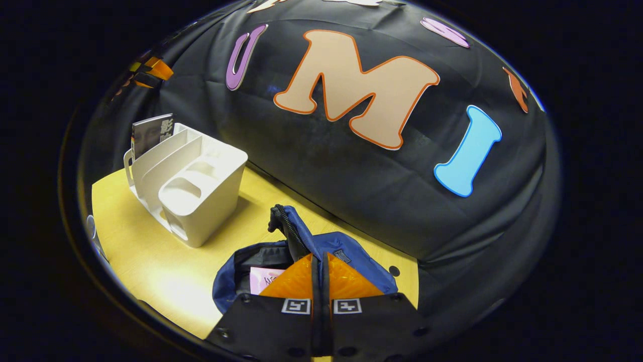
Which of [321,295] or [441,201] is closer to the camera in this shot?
[321,295]

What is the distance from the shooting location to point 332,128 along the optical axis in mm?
404

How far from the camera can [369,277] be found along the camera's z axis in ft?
1.069

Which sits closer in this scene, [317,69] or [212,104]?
[317,69]

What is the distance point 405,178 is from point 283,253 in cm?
38.4

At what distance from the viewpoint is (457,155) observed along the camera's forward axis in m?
0.315

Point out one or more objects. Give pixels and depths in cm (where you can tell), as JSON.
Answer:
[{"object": "yellow counter", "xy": [151, 256]}, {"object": "pink book", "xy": [263, 278], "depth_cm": 25.0}, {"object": "white bookshelf", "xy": [188, 193], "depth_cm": 26.0}, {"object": "dark strap", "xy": [284, 221]}, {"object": "blue schoolbag", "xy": [347, 254], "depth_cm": 38.2}, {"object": "black cloth wall", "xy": [321, 166], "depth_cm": 48.8}]

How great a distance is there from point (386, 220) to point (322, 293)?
19.28 inches

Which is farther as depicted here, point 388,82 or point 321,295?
point 388,82

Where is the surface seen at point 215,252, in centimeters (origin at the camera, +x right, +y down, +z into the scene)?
(-25.1, 17.8, 28.3)

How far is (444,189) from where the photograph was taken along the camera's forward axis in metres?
0.376

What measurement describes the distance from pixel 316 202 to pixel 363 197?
0.588 feet

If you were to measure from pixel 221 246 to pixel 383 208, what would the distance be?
487mm

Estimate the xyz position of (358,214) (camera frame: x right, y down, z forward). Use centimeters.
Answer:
(12.4, 11.4, 54.1)

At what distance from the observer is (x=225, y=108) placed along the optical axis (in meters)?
0.477

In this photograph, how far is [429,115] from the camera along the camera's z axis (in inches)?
11.54

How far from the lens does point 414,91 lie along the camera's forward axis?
26.6 cm

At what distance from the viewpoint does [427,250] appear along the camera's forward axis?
50.8cm
